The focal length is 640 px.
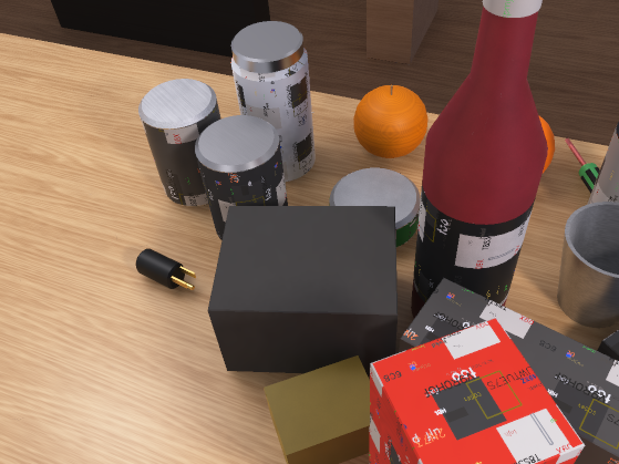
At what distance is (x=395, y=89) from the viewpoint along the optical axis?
0.653 metres

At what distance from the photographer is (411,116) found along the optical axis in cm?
63.9

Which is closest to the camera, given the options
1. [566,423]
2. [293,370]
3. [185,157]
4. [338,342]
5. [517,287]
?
[566,423]

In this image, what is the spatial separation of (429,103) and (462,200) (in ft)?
4.680

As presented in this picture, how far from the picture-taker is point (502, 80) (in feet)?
1.193

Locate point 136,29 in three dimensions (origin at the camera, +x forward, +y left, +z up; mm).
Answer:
(2056, 555, 651)

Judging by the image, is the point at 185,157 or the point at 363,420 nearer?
the point at 363,420

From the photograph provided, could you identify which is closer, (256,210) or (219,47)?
(256,210)

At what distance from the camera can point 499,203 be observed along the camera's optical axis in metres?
0.406

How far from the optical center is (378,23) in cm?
183.9

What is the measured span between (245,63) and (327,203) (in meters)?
0.163

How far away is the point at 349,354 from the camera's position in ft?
1.631

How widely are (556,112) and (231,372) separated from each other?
4.762 ft

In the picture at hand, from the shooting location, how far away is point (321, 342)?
48.7 cm

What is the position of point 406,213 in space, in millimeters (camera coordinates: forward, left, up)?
(587, -88, 17)

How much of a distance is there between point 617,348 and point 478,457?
0.252 m

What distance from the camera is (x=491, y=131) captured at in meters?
0.380
